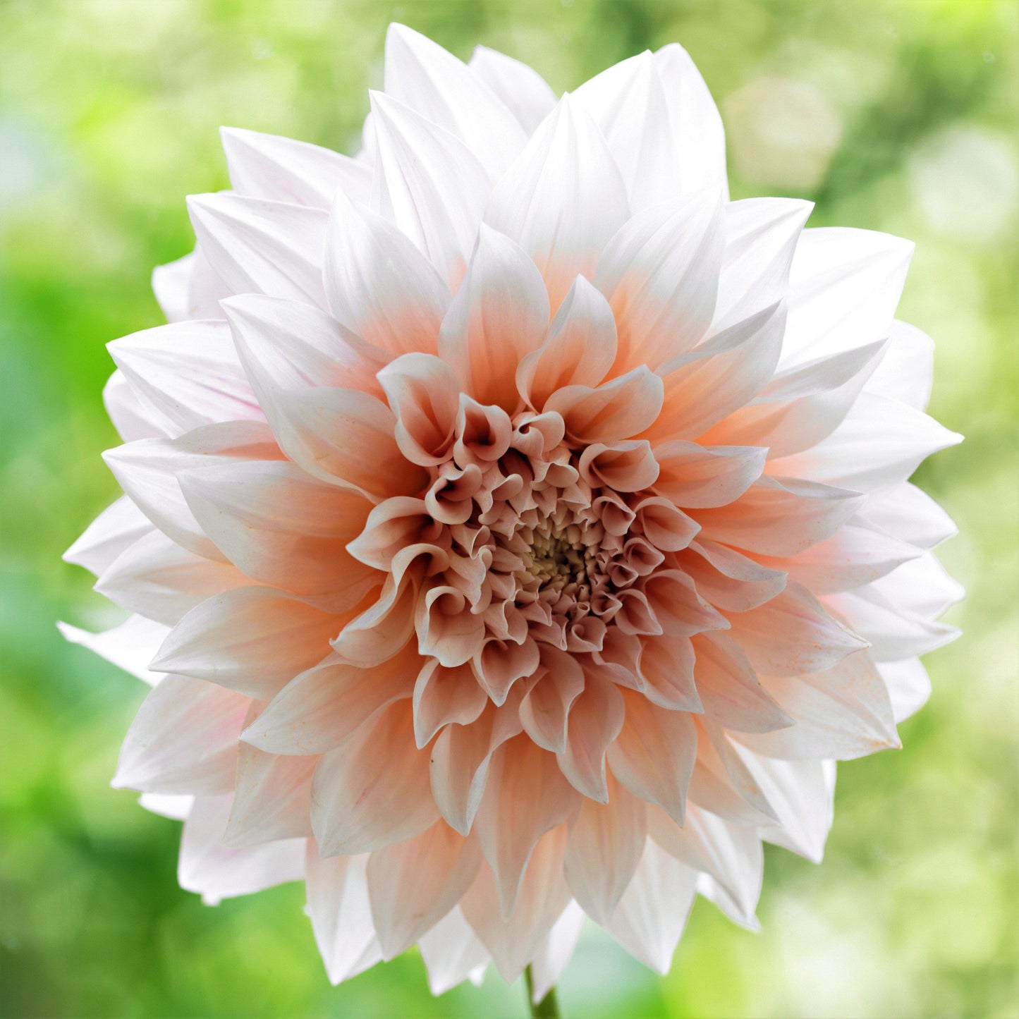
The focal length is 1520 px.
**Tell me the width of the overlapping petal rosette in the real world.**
204 millimeters

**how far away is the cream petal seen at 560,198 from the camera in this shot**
314 millimeters

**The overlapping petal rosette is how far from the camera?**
324 millimeters

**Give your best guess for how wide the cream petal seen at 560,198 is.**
28 millimeters

